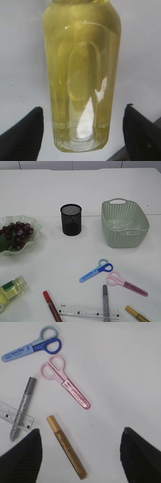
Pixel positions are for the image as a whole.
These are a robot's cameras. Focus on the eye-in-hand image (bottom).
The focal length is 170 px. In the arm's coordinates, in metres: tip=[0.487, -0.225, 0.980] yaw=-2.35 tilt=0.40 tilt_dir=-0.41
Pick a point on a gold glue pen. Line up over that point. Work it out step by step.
Gold glue pen: at (67, 446)
Spot straight below the gripper: (93, 405)
Error right in the picture ≈ -0.046 m
Error up in the picture ≈ -0.074 m
Picture right, in the arm's axes = (cos(yaw), sin(yaw)) = (cos(-2.35), sin(-2.35)) = (-0.703, -0.711)
Picture up, in the arm's axes = (-sin(yaw), cos(yaw)) = (0.711, -0.703)
Move = error right × picture right + error up × picture up = -0.046 × (-0.703, -0.711) + (-0.074) × (0.711, -0.703) = (-0.020, 0.085) m
Target = tip + move = (0.487, -0.225) + (-0.020, 0.085) = (0.467, -0.140) m
Length of the move = √((-0.020)² + 0.085²) = 0.087 m
Lined up already (within 0.02 m)? 0.087 ≥ 0.02, so no
